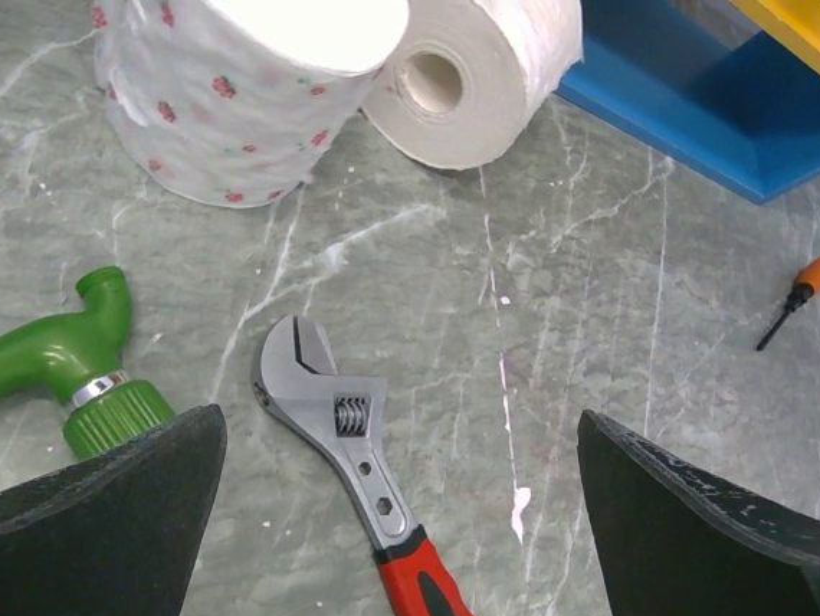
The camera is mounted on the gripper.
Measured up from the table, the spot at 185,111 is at 2 in.
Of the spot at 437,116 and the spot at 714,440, the spot at 437,116 is higher.
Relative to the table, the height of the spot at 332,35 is 5 in.
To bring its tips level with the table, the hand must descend 6 in.
